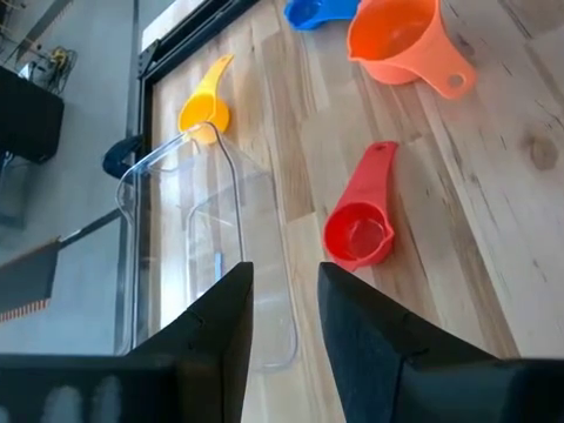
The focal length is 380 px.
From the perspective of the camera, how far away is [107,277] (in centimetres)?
215.4

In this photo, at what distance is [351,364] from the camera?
0.08 meters

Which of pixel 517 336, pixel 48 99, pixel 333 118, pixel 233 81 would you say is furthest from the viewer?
pixel 48 99

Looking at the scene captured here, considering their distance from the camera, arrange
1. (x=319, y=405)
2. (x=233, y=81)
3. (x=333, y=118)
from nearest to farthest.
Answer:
(x=319, y=405) → (x=333, y=118) → (x=233, y=81)

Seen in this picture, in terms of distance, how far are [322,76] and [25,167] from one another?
3938mm

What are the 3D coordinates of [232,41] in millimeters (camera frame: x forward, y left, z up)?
(600, 80, 269)

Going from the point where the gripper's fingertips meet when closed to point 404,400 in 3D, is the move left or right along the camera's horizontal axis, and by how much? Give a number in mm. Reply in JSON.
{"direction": "right", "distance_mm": 17}

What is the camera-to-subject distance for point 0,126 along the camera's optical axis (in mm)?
2853

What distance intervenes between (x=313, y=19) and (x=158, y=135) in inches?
12.58

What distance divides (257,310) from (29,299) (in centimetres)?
290.6

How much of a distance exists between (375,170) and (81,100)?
3.57 m

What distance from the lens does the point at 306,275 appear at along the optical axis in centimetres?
39.3

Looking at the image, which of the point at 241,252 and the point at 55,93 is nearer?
the point at 241,252

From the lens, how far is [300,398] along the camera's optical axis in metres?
0.35

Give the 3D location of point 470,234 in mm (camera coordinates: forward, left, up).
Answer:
(319, -152, -19)

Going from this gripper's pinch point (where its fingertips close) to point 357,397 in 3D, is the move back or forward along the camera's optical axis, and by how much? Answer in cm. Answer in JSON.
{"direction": "back", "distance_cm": 3.2}

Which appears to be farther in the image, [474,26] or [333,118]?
[333,118]

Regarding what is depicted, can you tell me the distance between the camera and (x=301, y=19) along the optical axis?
0.49 metres

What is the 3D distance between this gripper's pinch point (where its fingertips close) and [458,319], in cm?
24.5

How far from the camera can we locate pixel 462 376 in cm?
4.6

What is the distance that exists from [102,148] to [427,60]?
2.81 meters

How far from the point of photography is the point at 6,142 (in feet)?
9.72

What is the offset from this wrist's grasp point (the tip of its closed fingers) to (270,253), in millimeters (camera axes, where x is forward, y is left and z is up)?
(317, 15, -27)

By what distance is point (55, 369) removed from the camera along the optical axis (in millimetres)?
34

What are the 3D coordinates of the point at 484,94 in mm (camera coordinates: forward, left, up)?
(347, -178, 103)

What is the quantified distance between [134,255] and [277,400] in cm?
30.3

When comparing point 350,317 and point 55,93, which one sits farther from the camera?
point 55,93
